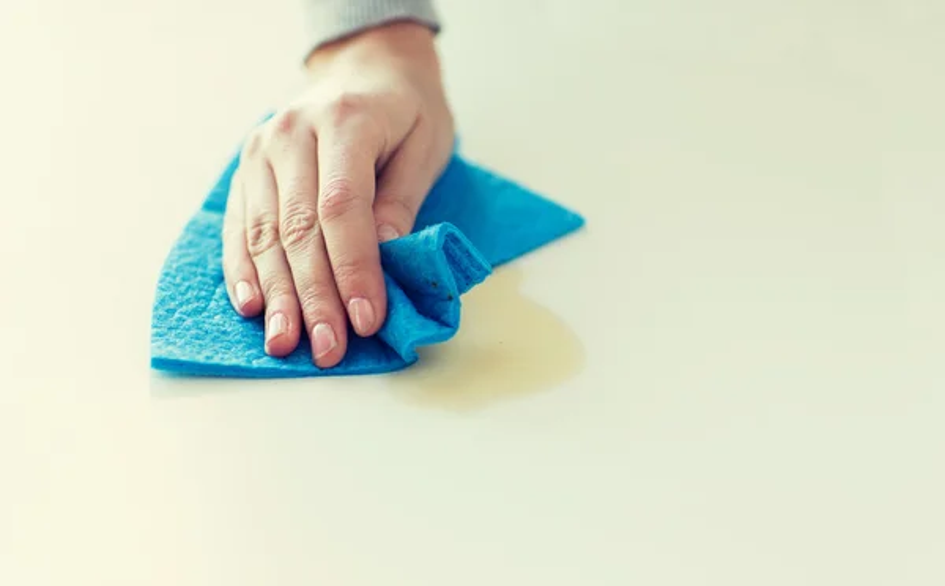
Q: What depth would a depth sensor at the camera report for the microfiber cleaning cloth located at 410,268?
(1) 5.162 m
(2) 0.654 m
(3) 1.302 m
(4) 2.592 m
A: 2
